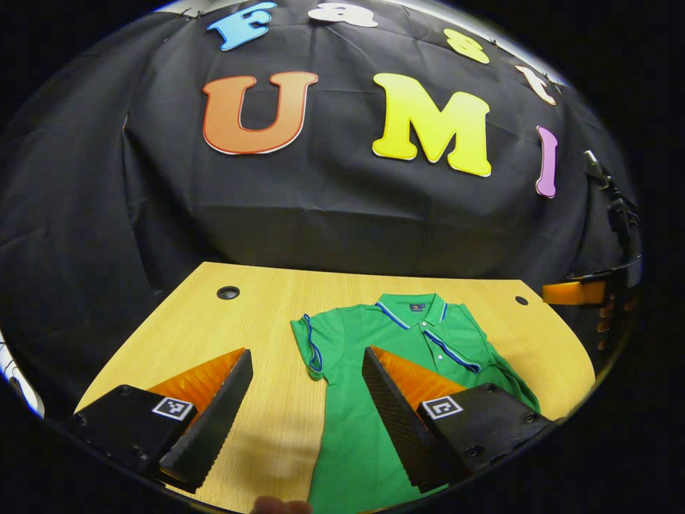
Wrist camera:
The depth of the surface at (357, 93) is 434 mm.
The distance from the camera to the surface at (173, 295) is 406 mm.
Between the surface at (323, 238) and the surface at (271, 400), the one more in the foreground is the surface at (271, 400).
The distance from the camera to the surface at (317, 281) is 548 mm.
Seen from the camera, the surface at (377, 135) lies at a depth of 478 mm.
